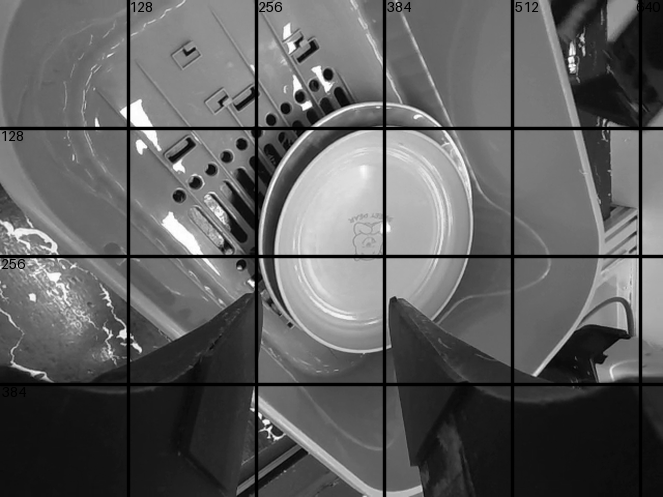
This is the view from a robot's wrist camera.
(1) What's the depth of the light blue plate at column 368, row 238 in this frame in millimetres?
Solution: 369
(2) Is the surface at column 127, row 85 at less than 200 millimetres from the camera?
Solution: nope
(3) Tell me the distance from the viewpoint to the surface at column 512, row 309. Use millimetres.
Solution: 384
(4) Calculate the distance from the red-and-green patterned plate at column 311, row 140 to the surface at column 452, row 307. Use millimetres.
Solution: 229
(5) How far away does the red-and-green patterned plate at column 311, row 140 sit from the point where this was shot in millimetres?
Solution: 309
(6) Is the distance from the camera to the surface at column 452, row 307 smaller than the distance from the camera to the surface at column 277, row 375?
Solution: nope
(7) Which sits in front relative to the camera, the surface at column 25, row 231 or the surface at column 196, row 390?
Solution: surface at column 196, row 390
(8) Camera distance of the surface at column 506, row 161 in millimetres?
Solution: 342
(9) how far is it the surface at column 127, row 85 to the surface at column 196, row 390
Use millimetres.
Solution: 266
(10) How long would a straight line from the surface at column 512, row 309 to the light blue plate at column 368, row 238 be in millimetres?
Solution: 155
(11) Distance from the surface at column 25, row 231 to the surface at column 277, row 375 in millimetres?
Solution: 208
